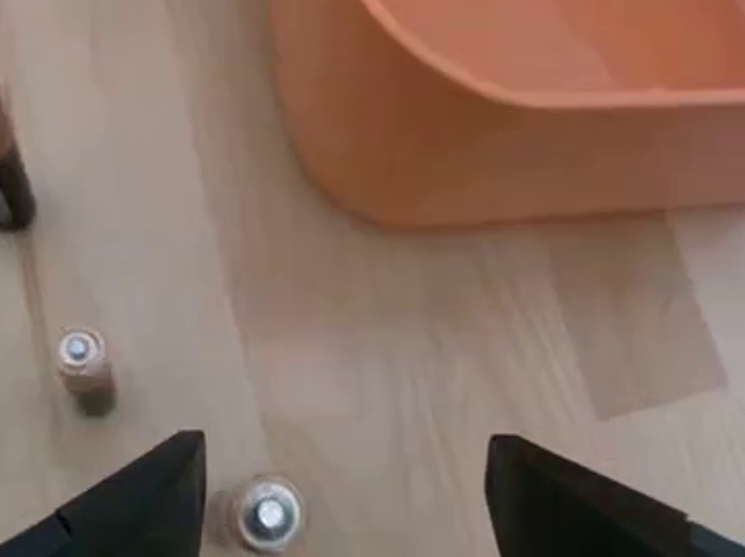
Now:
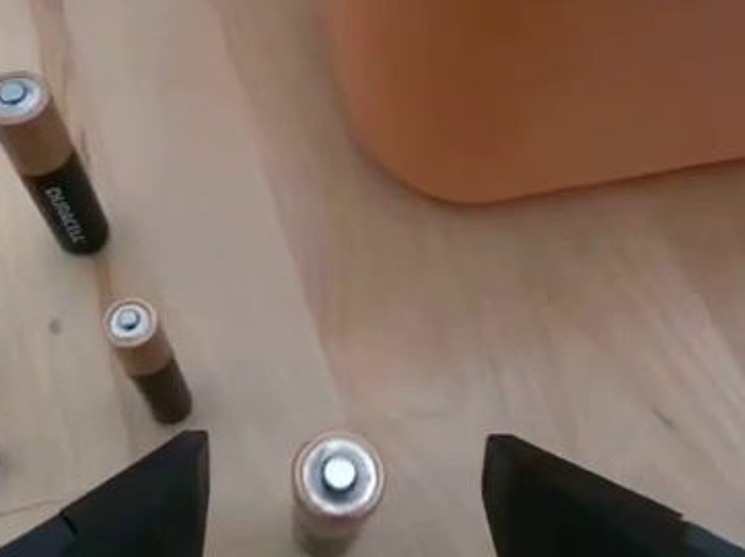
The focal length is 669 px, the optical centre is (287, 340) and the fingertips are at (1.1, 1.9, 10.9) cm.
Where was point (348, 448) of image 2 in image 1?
[278, 491]
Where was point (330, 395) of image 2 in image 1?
[247, 394]
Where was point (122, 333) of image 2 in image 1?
[71, 361]
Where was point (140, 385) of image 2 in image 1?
[76, 392]
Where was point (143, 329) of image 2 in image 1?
[91, 358]
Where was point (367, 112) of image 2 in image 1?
[312, 136]
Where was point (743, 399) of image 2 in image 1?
[588, 425]
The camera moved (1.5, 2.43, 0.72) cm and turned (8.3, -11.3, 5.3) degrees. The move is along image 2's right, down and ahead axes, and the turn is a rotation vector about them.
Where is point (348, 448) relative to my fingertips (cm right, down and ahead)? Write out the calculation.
In image 1: (278, 491)
Lens distortion: small
With the camera's turn undone = (278, 491) rotated by (-8.3, 11.3, -5.3) degrees = (434, 595)
Disparity in y = 595 − 448 = 147 px
Pixels from centre = 595 − 340 = 255 px
Depth = (focal length × move down − pixels from centre × move ahead) ÷ disparity = (669 × 2.43 − 255 × 0.72) ÷ 147 = (1625.67 − 183.6) ÷ 147 = 1442.07 ÷ 147 = 9.8 cm
Right of the camera = (x − centre x) × depth ÷ focal length = (348 − 287) × 9.8 ÷ 669 = 0.9 cm
Down from the camera = (y − centre y) × depth ÷ focal length = (448 − 340) × 9.8 ÷ 669 = 1.6 cm
From the fingertips = (right, down, depth) − fingertips = (0.9, 1.6, 9.8) − (1.1, 1.9, 10.9) = (-0.2, -0.3, -1.1) cm
Would the fingertips close on that exact spot? yes
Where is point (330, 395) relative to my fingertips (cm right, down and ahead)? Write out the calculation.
In image 1: (247, 394)
Lens distortion: small
With the camera's turn undone = (247, 394) rotated by (-8.3, 11.3, -5.3) degrees = (390, 492)
Disparity in y = 492 − 395 = 97 px
Pixels from centre = 492 − 340 = 152 px
Depth = (focal length × move down − pixels from centre × move ahead) ÷ disparity = (669 × 2.43 − 152 × 0.72) ÷ 97 = (1625.67 − 109.44) ÷ 97 = 1516.23 ÷ 97 = 15.6 cm
Right of the camera = (x − centre x) × depth ÷ focal length = (330 − 287) × 15.6 ÷ 669 = 1.0 cm
Down from the camera = (y − centre y) × depth ÷ focal length = (395 − 340) × 15.6 ÷ 669 = 1.3 cm
From the fingertips = (right, down, depth) − fingertips = (1.0, 1.3, 15.6) − (1.1, 1.9, 10.9) = (-0.1, -0.6, 4.7) cm
Would the fingertips close on that exact spot? no
